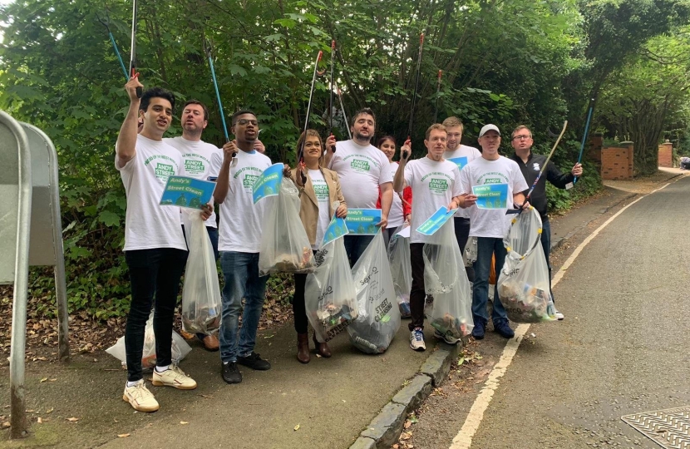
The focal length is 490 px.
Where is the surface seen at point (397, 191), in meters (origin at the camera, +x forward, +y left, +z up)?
(4.46, -0.48, 0.30)

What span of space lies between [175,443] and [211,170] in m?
1.93

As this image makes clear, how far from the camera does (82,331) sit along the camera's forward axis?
5113mm

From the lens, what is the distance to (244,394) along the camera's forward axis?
3.42 metres

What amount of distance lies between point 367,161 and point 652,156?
31066 mm

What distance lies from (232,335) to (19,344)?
1.35 m

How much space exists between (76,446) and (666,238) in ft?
34.5

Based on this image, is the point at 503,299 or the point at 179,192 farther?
the point at 503,299

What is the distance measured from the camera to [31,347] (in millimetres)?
4605

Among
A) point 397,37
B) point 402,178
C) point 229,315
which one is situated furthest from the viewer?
point 397,37

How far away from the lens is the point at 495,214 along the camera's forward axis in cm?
460

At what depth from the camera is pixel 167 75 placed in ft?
18.9

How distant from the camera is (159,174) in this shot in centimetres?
323

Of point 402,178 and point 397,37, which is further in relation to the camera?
point 397,37

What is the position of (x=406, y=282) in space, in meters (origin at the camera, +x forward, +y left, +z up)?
(5.01, -0.63, -0.59)

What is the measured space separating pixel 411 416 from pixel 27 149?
10.1 feet

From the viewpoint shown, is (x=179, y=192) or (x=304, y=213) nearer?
(x=179, y=192)

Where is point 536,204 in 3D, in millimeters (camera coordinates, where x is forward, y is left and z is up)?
(4961, -1954, 208)

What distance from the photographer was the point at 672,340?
457 centimetres

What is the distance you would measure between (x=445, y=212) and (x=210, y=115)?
11.1 feet

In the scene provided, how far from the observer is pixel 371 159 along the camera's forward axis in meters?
4.34

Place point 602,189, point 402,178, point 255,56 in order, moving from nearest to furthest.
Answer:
point 402,178 → point 255,56 → point 602,189

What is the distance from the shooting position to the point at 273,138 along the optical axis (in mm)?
6109
